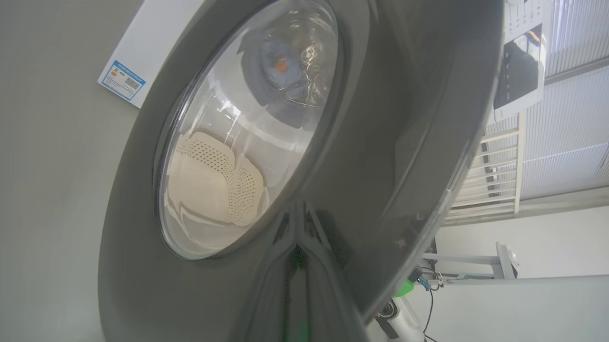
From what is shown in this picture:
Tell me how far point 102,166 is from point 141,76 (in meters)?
0.223

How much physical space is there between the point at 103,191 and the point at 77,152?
0.099 metres

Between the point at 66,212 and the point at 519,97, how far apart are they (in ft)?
3.120

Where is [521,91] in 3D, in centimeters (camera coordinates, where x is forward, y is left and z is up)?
(44.7, -44.2, 15.8)

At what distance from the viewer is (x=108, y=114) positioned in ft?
1.749

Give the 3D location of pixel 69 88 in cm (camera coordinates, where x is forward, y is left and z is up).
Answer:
(48.2, 52.4, 18.1)

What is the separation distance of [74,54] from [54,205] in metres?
0.351

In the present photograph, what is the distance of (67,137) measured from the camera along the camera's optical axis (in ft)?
1.519

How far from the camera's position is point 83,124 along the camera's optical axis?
49.0 centimetres

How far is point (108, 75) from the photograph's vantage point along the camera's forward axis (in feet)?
1.561

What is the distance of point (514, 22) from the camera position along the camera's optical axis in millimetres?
336

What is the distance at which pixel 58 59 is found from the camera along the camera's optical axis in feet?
1.562

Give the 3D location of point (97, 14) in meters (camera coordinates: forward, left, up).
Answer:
(0.534, 0.517, 0.386)

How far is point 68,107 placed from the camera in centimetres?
47.5

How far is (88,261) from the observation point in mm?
439

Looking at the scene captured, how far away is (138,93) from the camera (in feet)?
1.690
